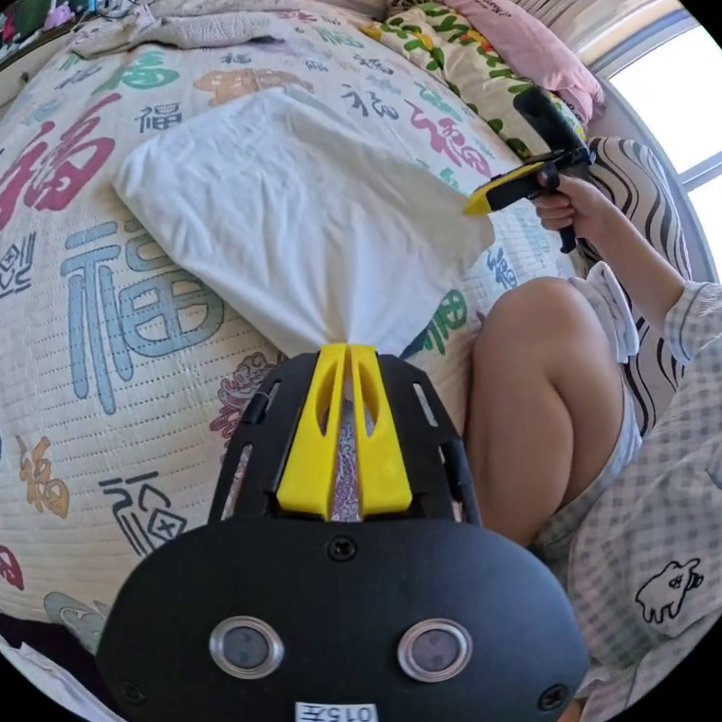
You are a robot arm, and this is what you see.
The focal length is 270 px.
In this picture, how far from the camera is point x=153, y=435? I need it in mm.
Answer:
176
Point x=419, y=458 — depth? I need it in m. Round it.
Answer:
0.07
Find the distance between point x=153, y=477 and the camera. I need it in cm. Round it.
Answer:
17
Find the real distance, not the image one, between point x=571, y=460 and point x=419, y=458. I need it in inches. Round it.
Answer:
11
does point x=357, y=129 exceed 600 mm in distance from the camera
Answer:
No
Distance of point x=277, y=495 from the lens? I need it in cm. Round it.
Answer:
6
